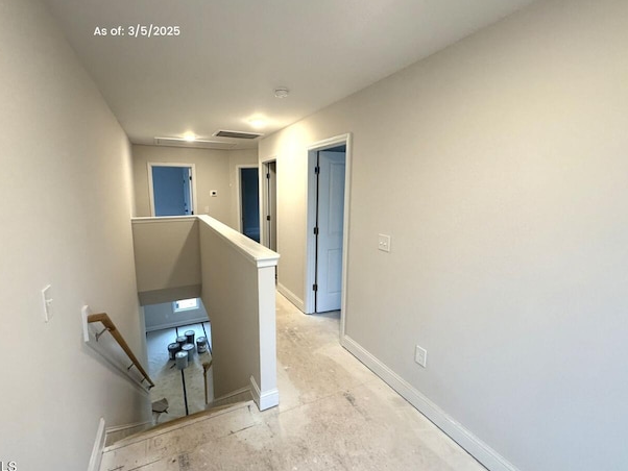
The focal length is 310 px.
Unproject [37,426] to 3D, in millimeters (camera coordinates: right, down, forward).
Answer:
(-911, 630, 993)

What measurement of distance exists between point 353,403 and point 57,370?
1700mm

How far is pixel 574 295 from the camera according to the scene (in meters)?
1.28

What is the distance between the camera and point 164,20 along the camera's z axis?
1484mm

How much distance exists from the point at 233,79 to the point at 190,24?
0.74m

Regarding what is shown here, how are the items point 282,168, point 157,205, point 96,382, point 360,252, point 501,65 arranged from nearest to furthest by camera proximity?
point 501,65, point 96,382, point 360,252, point 282,168, point 157,205

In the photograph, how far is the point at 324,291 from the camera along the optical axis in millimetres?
3670

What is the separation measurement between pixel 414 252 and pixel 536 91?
3.46 feet

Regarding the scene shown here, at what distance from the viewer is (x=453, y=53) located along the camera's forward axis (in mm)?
1692

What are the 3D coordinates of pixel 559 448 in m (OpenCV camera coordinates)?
(1.09, 0.94, 1.35)

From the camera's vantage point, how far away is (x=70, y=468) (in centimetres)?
122

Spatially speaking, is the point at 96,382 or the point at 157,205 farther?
the point at 157,205

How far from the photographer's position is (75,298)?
4.94 ft

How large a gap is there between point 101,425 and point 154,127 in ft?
11.3

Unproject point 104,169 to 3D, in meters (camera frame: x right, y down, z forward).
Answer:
(-1.70, -0.54, 2.49)

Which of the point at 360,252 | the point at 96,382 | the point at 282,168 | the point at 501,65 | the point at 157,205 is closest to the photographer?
the point at 501,65

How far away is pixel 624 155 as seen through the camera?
3.68 ft

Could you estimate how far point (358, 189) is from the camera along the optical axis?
2.55 m

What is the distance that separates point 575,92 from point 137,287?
4.63m

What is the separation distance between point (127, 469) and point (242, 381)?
1.06 metres

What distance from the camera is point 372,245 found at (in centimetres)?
242

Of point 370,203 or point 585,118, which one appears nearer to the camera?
point 585,118
